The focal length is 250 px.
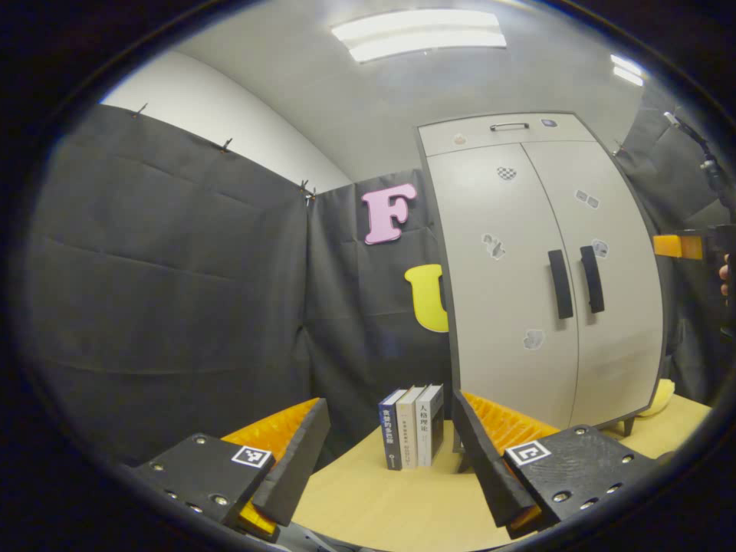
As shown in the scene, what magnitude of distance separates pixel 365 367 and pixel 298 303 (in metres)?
0.472

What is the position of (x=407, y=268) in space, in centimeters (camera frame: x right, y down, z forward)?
(17.9, -3.8, 109.9)

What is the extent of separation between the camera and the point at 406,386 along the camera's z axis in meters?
0.995

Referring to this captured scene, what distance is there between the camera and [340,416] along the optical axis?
1071 mm

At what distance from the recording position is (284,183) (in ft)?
4.081

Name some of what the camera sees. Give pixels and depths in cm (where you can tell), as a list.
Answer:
- table (389, 506)
- cabinet (511, 291): 43.0 cm

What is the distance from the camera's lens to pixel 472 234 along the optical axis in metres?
0.486

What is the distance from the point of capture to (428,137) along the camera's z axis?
1.908 ft

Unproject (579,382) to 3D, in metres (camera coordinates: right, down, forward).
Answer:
(0.428, 0.251, 0.314)

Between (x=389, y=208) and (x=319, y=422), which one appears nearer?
(x=319, y=422)

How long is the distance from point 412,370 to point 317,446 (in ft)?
3.239

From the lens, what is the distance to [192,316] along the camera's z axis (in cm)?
67.5

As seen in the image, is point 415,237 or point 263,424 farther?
point 415,237

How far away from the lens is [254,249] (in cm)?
98.3

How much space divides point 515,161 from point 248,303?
1049 mm

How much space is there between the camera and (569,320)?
0.358 m

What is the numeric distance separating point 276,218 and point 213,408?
1.011 meters

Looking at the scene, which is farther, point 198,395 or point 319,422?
point 198,395
